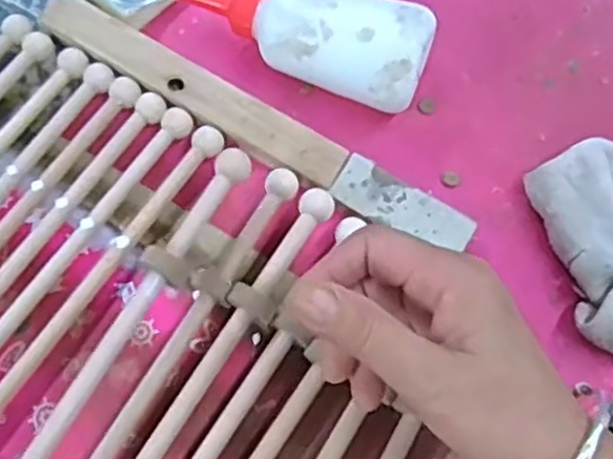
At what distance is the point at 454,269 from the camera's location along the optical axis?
0.297 meters

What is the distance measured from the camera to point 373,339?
0.942 feet

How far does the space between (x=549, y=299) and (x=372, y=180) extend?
11.8 centimetres

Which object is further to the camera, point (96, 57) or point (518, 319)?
point (96, 57)

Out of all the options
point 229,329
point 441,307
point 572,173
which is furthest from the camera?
point 572,173

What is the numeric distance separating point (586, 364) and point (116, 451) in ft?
0.828

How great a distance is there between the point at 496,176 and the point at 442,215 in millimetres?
53

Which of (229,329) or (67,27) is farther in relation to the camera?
(67,27)

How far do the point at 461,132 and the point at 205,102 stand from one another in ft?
0.518

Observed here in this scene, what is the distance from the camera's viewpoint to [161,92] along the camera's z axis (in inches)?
16.85

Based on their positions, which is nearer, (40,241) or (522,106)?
(40,241)

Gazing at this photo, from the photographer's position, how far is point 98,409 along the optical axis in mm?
383

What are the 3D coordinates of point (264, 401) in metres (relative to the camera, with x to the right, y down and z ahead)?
(-0.022, 0.091, 0.385)

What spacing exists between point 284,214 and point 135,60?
0.440 ft

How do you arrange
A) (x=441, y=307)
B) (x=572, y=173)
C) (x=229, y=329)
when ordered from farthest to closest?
(x=572, y=173) → (x=229, y=329) → (x=441, y=307)

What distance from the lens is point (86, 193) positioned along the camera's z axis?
0.414 m

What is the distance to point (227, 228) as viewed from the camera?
1.367ft

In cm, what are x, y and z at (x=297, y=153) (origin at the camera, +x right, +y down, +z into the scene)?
(-0.6, -4.4, 41.6)

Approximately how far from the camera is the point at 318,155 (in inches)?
16.39

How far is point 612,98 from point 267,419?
28.8 cm

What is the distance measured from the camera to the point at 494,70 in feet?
1.500

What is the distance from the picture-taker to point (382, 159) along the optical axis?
0.439m

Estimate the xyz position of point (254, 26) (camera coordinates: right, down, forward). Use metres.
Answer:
(-0.031, -0.122, 0.424)
